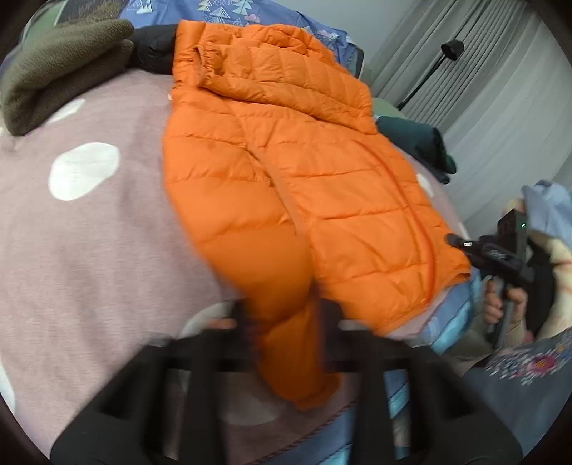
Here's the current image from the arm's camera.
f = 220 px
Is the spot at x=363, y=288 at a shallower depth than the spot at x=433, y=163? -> Yep.
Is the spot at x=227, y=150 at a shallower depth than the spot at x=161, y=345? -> Nope.
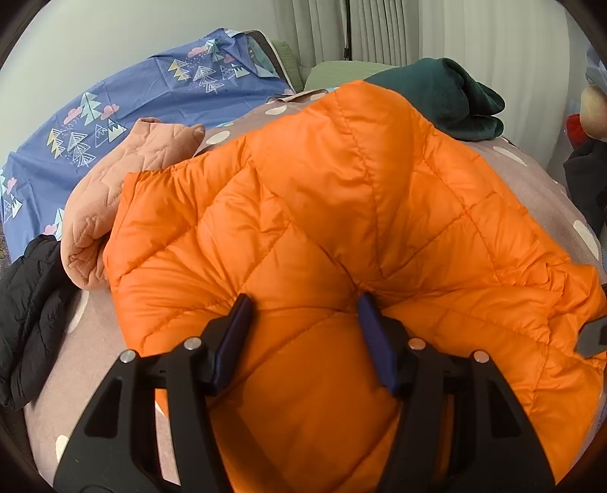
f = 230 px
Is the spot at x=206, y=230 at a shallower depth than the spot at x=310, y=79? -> Yep.
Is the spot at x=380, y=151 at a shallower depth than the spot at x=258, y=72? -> Yep.
